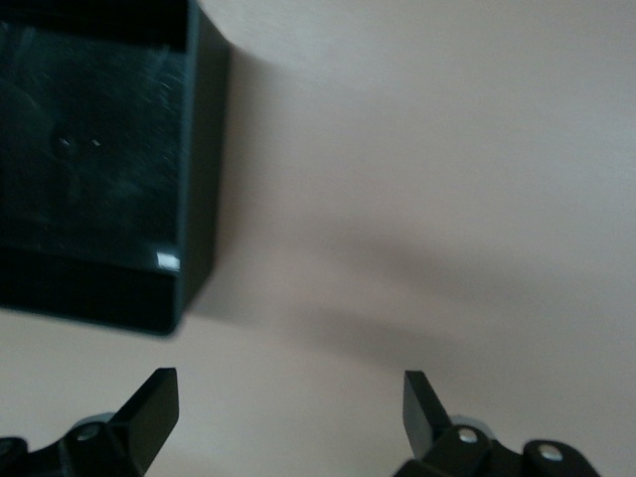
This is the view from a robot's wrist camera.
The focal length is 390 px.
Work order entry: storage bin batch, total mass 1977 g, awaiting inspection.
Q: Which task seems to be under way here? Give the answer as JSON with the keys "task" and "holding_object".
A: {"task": "unclear, possibly moving the open gripper near a dark container", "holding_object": false}
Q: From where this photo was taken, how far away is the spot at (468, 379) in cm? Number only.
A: 38.6
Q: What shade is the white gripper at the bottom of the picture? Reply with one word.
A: Black
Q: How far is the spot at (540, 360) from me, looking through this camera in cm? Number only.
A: 37.5
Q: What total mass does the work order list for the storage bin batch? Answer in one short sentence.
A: The listed total mass is 1977 g.
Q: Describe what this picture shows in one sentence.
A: A dark, open-topped box with an empty-looking inside sits at the upper left on a pale, plain surface, with the two black fingers of a gripper at the bottom edge.
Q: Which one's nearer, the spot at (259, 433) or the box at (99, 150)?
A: box at (99, 150)
